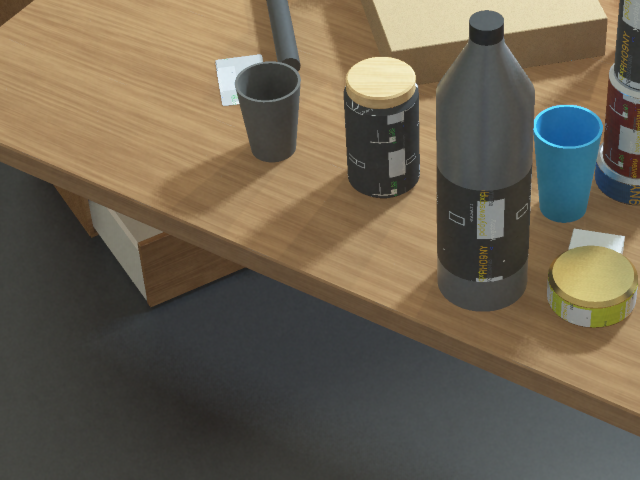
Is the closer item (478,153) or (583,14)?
(478,153)

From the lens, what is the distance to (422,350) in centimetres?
278.8

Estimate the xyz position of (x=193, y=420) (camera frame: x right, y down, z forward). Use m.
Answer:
(-0.198, 0.283, 2.703)

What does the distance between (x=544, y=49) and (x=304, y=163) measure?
310 mm

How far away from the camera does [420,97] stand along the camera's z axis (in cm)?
190.6

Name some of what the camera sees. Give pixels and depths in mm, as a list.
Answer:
- bottle (484, 171): 1538 mm
- jar (382, 127): 1714 mm

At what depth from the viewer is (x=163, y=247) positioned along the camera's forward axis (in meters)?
2.812

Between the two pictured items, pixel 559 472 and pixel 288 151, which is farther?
pixel 559 472

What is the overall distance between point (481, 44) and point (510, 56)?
3.5cm

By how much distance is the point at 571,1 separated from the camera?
1934mm

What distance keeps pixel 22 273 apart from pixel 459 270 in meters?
1.486

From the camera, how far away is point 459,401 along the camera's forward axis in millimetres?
2704

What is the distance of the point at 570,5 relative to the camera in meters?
1.929

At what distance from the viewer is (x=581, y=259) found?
1.654 metres

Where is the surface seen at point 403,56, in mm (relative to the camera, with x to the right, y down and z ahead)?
(92, -201, 1891)

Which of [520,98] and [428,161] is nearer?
[520,98]

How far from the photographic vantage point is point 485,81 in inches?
58.70

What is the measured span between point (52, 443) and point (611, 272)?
128.6 cm
